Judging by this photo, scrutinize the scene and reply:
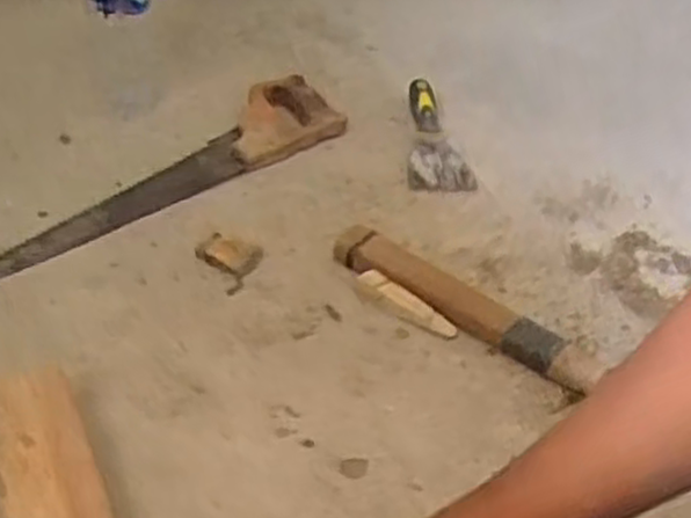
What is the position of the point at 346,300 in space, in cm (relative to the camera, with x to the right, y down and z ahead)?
(0.0, 3.6, 76.8)

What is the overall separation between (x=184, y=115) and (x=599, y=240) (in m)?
0.477

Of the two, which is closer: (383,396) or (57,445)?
(57,445)

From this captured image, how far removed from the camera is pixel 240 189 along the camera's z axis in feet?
2.938

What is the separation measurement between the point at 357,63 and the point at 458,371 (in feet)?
1.816

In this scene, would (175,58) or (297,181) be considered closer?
(297,181)

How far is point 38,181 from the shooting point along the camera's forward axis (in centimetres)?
86.0

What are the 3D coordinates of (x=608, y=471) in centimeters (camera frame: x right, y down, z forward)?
(11.2, 9.1, 38.1)

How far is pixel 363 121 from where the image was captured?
1.024 metres

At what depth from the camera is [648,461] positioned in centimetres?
38.0

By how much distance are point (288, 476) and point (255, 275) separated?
0.211m

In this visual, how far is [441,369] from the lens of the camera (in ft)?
2.379

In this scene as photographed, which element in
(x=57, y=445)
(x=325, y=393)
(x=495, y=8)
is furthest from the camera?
(x=495, y=8)

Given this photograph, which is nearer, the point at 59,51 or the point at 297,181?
the point at 297,181

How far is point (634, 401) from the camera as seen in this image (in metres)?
0.389

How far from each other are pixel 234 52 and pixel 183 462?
64.2 cm

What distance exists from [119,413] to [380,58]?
2.231 feet

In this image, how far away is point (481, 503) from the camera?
0.395m

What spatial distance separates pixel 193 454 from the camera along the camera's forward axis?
635mm

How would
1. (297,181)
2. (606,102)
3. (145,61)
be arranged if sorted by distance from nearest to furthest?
(297,181), (145,61), (606,102)

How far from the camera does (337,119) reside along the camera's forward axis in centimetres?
99.5

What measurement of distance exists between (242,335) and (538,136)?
47.3 cm

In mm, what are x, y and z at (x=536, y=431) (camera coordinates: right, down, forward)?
(145, 131, 677)
